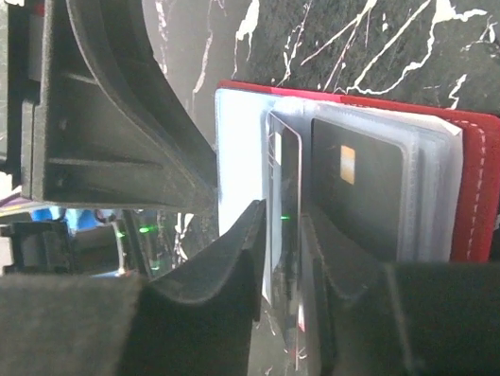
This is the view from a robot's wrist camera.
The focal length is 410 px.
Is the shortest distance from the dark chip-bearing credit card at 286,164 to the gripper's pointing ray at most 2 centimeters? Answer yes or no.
yes
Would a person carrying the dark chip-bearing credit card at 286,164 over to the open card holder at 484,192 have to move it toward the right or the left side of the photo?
right
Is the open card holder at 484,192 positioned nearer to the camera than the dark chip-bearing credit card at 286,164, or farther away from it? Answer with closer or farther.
closer
